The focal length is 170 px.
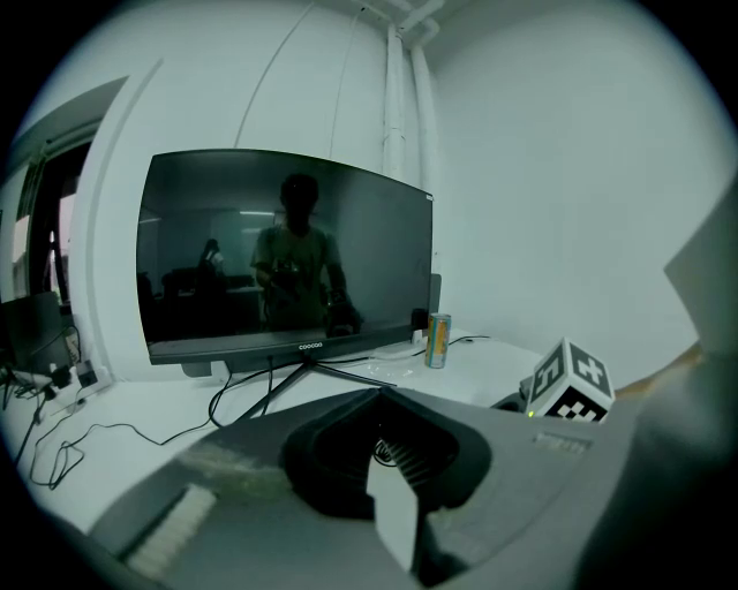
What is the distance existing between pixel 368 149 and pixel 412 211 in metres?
0.398

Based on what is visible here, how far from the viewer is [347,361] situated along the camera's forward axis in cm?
43.0

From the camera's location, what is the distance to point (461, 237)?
746 mm

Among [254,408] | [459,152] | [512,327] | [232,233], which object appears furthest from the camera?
[459,152]

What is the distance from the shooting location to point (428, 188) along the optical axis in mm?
630

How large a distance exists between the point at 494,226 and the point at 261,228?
80.8cm

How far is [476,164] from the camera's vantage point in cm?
61.9

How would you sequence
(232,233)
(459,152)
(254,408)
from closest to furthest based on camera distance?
(232,233), (254,408), (459,152)

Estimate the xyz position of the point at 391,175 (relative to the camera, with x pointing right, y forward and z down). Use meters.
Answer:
(0.063, 0.509, -0.404)

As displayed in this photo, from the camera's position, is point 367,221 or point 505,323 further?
point 505,323

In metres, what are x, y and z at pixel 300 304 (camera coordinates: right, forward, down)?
(-0.127, 0.292, 0.014)

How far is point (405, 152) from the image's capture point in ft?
2.001

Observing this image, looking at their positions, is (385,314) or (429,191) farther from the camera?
(429,191)

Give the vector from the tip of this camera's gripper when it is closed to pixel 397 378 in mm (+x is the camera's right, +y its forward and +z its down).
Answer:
(50, 280, 142)

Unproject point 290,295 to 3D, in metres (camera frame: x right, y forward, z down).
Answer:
(-0.141, 0.281, -0.002)

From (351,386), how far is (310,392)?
3.44 inches

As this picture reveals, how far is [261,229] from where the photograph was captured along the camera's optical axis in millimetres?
241

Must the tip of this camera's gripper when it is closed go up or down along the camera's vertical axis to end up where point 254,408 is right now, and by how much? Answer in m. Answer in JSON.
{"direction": "down", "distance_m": 0.147}

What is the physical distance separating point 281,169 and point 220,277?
204mm

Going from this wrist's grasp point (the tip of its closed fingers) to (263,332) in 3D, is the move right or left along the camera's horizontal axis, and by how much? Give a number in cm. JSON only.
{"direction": "left", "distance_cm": 19.5}

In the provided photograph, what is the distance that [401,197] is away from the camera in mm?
362

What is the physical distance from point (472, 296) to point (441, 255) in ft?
0.826

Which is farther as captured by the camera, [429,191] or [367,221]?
[429,191]

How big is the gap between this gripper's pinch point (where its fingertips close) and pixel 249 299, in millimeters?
254

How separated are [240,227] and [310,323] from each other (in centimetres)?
20.2

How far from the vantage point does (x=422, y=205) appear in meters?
0.395

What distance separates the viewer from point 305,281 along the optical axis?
290mm
